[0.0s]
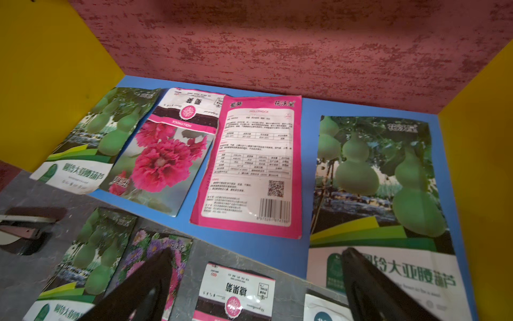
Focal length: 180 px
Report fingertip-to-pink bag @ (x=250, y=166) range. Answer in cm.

approximately 11.8 cm

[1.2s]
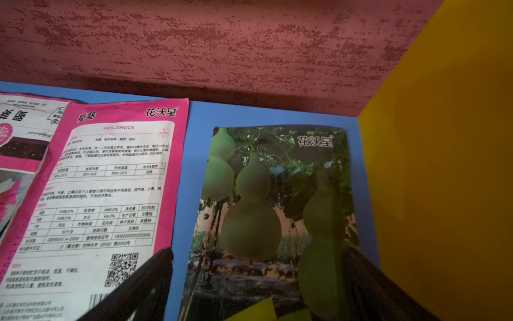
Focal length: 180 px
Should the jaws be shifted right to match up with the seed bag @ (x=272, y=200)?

yep

